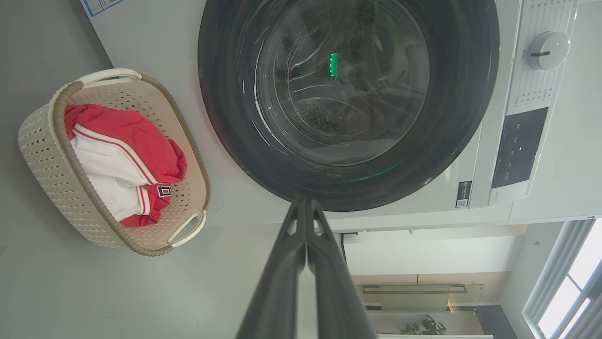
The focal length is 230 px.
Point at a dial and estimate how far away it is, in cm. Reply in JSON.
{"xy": [547, 50], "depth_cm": 34.8}
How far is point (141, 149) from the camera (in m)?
0.382
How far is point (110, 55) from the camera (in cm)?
43.3
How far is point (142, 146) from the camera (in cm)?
38.3
